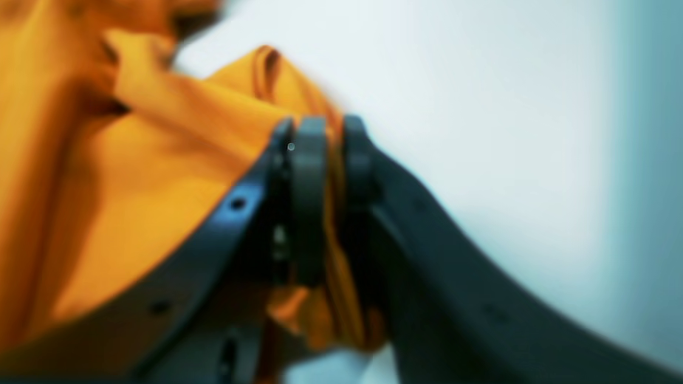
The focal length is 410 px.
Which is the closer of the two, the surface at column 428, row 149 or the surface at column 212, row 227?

the surface at column 212, row 227

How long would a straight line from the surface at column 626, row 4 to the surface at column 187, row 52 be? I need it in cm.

roughly 18.4cm

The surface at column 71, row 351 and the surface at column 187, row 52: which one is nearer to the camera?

the surface at column 71, row 351

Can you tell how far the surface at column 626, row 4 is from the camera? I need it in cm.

roughly 15.3cm

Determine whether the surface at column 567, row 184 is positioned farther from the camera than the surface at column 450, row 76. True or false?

false

